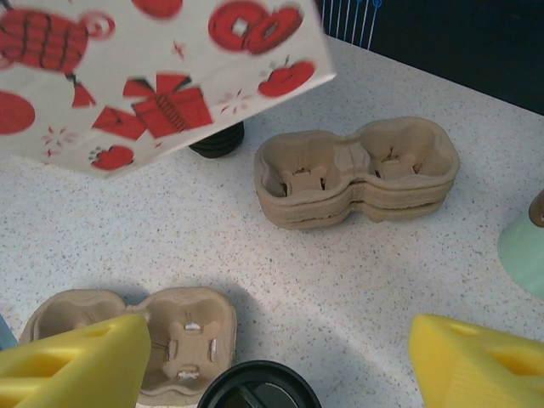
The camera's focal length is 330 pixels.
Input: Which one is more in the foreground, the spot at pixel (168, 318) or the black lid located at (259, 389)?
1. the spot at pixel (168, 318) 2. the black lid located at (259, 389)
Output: 2
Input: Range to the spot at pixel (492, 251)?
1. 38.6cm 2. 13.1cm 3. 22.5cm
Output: 1
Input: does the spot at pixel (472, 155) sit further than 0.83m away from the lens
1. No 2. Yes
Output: 1
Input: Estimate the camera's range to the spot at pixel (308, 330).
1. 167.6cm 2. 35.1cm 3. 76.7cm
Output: 2
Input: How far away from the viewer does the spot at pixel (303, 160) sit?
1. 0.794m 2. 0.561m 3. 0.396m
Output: 3
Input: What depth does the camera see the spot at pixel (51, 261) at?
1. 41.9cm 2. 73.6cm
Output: 1
